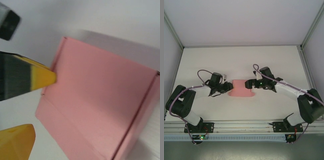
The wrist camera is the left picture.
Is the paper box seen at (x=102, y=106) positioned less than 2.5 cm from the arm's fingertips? No
